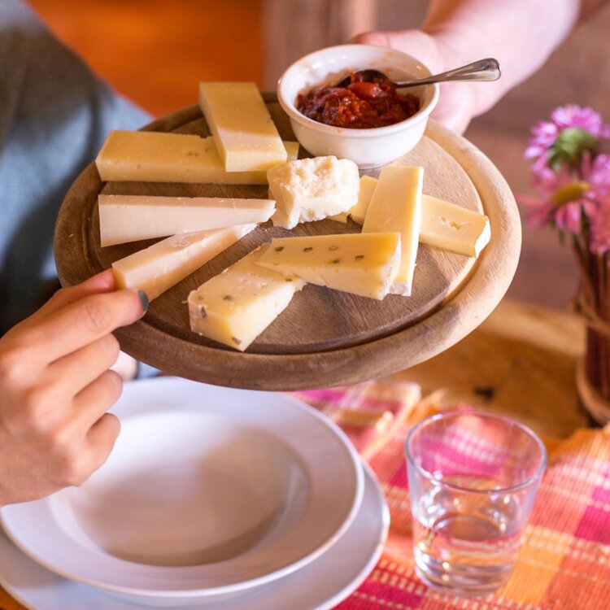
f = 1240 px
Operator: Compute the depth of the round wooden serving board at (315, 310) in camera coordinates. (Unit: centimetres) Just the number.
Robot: 69.3
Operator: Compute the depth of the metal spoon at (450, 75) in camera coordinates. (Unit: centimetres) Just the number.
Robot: 75.9
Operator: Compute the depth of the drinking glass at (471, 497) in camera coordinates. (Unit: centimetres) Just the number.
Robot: 75.7
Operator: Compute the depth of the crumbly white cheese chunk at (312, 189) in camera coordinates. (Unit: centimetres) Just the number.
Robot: 72.2
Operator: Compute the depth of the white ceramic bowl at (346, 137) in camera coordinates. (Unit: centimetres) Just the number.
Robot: 74.1
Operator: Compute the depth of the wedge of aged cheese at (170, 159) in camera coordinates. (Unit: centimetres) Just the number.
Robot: 76.6
